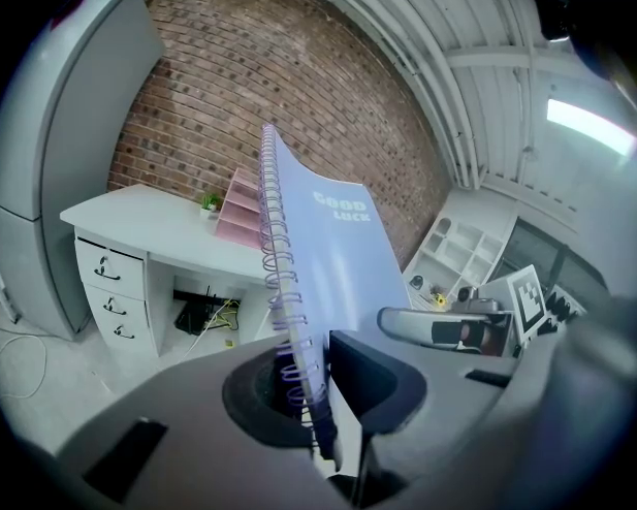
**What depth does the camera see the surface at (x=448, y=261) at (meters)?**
1.775

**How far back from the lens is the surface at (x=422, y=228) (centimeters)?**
209.0

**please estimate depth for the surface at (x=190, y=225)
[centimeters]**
53.2

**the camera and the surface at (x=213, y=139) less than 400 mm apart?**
no

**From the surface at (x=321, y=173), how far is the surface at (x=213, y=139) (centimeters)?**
72.2

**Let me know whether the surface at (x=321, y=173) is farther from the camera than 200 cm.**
no

